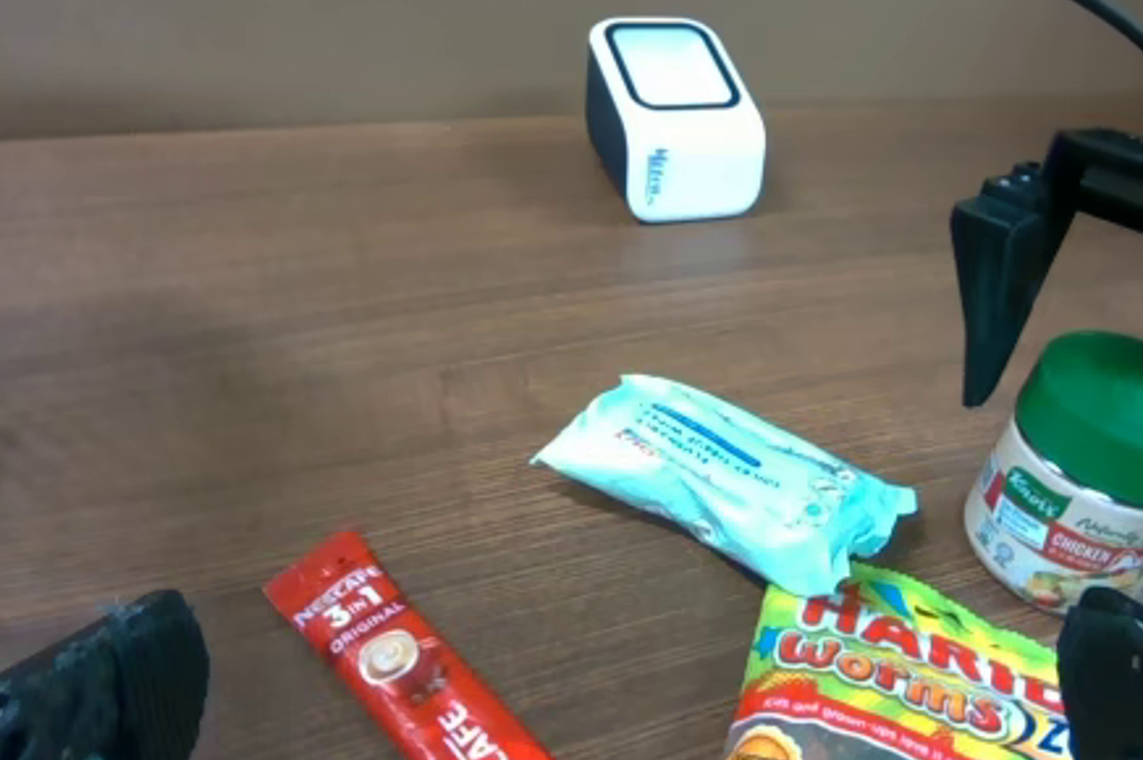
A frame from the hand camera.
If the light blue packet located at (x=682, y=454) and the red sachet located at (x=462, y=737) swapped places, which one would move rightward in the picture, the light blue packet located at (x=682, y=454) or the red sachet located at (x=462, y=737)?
The red sachet
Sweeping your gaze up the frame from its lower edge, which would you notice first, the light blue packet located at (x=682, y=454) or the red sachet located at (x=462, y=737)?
The red sachet
